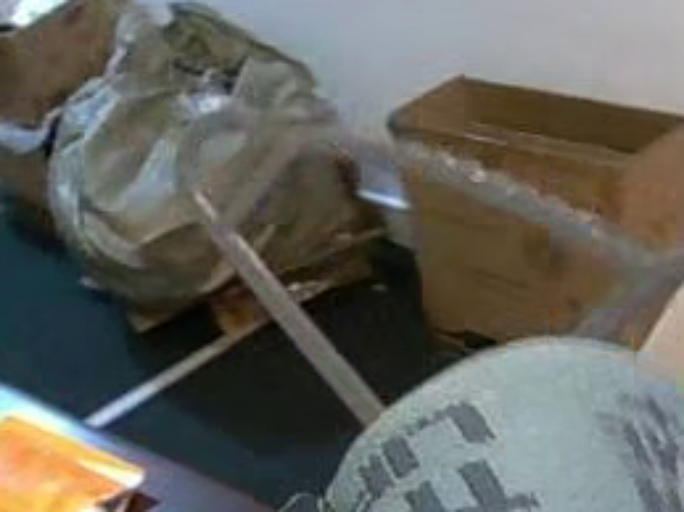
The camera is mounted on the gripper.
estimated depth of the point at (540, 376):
9.5 cm
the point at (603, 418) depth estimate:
9.1 cm
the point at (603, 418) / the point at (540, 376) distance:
0.7 cm
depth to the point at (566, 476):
8.2 cm
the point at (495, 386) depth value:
9.4 cm
